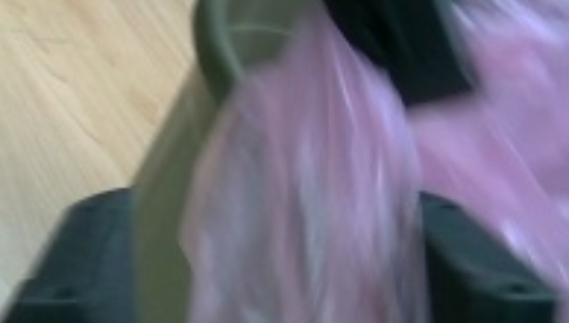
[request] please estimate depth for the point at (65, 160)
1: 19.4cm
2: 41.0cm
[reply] 2
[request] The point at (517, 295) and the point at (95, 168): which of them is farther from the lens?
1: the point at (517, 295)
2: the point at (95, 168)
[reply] 2
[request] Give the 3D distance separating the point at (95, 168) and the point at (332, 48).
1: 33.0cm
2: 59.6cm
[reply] 1
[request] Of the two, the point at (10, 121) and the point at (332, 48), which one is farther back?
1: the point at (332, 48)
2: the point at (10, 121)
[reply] 2
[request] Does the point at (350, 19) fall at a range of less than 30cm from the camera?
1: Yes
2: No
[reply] 1
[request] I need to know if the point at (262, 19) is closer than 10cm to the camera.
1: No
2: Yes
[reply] 1
